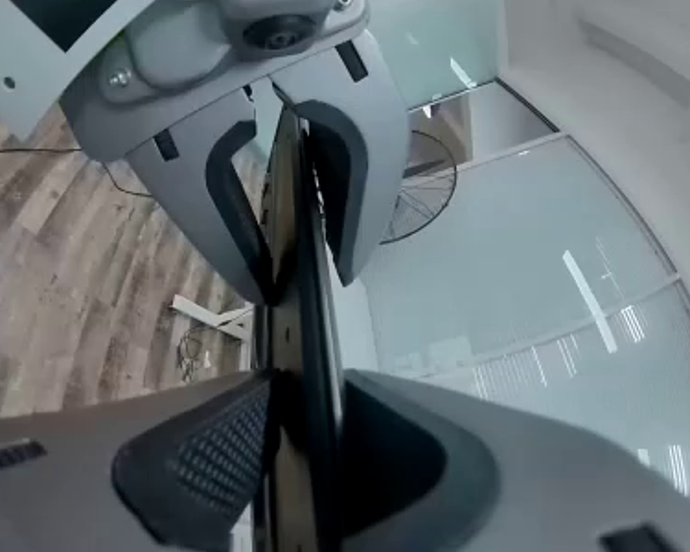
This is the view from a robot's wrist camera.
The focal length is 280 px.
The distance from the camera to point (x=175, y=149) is 9.5 cm.
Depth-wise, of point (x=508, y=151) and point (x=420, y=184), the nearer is point (x=420, y=184).
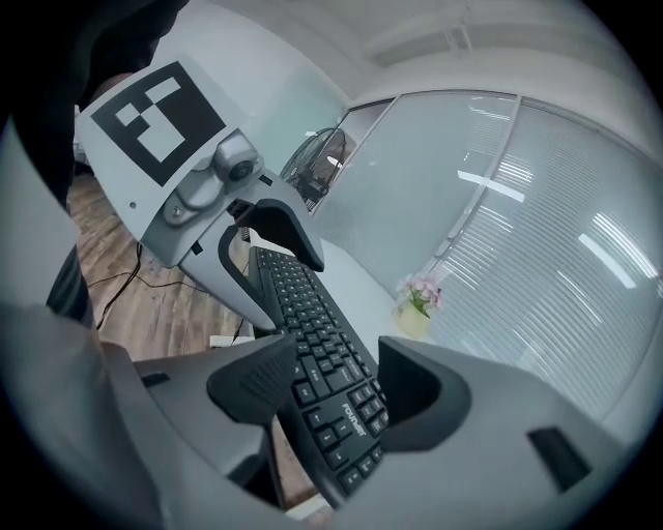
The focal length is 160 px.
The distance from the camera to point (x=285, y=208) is 13.1 cm.
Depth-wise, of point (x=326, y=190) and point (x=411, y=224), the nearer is point (x=411, y=224).
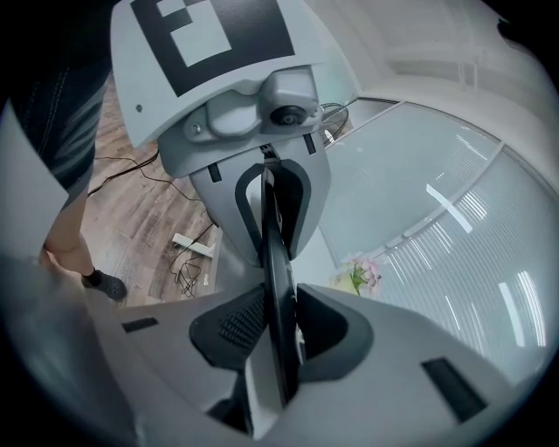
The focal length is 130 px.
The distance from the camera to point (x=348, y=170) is 89.7 cm.
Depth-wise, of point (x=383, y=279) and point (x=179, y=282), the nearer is point (x=383, y=279).
